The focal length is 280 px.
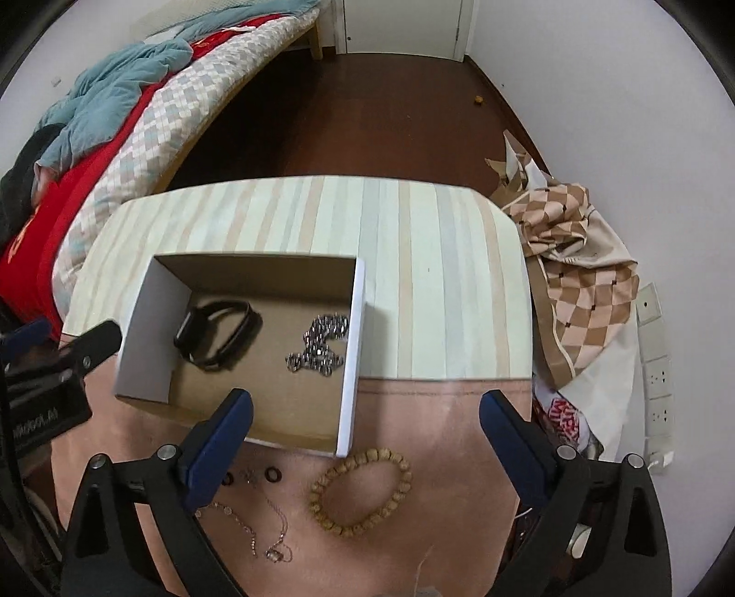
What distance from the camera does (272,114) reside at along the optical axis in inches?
42.94

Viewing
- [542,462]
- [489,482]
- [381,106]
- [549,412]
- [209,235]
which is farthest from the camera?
[381,106]

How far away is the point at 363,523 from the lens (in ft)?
0.581

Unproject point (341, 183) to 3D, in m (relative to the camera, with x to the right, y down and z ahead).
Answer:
(-0.027, -0.146, 0.295)

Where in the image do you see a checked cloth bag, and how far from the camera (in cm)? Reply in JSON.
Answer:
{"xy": [584, 285], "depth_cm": 50.6}

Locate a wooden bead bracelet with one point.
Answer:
(363, 492)

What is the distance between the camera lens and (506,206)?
23.12 inches

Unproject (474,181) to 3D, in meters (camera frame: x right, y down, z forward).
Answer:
(0.400, -0.481, 0.907)

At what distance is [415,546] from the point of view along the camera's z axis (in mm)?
169

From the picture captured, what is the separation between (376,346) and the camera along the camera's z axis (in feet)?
0.758

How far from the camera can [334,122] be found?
1.041 meters

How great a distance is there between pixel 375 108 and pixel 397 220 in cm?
119.5

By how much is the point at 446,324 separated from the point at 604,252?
0.551m

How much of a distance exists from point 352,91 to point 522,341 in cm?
153.7

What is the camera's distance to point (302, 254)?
0.593 feet

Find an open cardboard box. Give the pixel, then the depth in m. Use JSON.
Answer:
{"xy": [154, 331], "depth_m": 0.194}

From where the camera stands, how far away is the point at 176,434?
0.201 meters

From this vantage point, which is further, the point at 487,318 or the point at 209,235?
the point at 209,235

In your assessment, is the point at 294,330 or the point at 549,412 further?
the point at 549,412

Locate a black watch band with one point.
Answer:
(216, 335)

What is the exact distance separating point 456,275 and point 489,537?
0.243 metres

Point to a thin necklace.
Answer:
[253,543]
